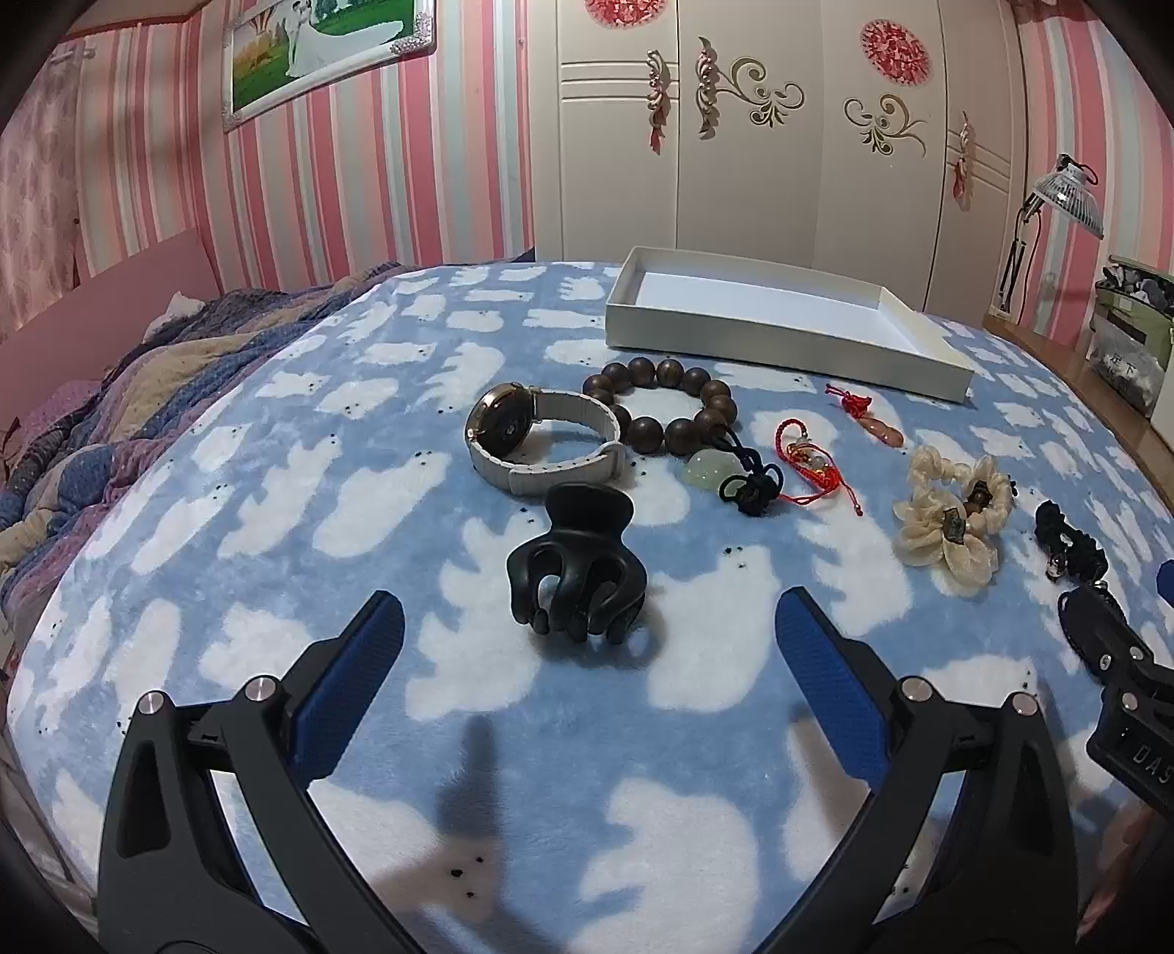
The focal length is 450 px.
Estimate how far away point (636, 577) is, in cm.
14.5
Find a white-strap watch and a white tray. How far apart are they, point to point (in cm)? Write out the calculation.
White-strap watch: at (503, 415), depth ≈ 22.7 cm
White tray: at (679, 312), depth ≈ 31.8 cm
Offset in the image plane ≈ 14.2 cm
Depth offset = 31.8 - 22.7 = 9.1 cm
Total distance = √(offset in the image plane² + depth offset²) = √(14.2² + 9.1²) = 16.9 cm
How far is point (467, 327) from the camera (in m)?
0.381
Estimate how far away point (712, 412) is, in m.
0.246
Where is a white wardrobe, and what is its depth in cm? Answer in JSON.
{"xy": [808, 147], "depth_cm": 87.8}
